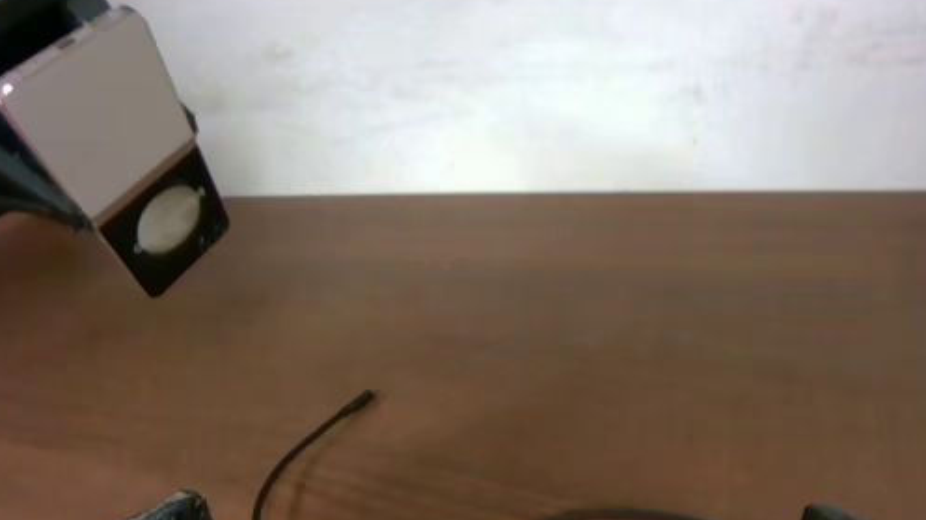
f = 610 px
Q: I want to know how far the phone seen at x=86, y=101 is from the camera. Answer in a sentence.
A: From the lens, the phone seen at x=86, y=101 is about 26.3 cm away.
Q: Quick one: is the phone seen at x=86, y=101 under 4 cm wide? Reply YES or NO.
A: NO.
